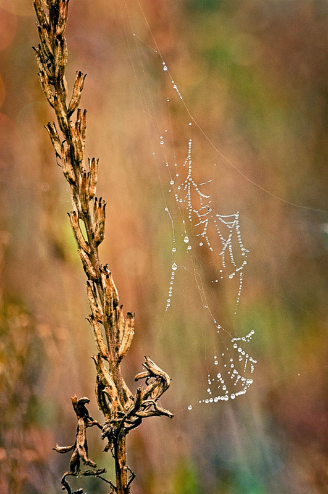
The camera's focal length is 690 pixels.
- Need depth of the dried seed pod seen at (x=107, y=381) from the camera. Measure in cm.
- 27.1 centimeters
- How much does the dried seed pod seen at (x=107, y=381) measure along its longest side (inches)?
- 0.9 inches
